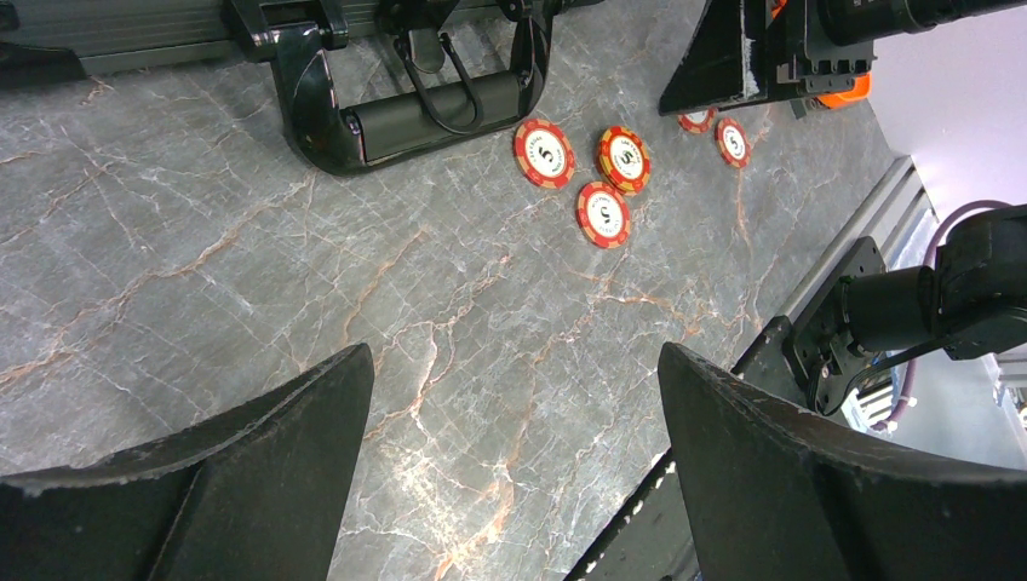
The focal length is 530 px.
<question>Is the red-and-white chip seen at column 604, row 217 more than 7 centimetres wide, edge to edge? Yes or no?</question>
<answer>No</answer>
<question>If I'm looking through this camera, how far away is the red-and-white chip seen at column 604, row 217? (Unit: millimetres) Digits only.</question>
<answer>301</answer>
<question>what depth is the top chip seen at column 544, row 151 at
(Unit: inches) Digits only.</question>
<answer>11.2</answer>
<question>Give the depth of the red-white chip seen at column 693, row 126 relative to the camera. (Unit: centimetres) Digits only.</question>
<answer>36.8</answer>
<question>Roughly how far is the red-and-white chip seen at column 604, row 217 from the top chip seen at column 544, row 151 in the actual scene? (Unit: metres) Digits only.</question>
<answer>0.051</answer>
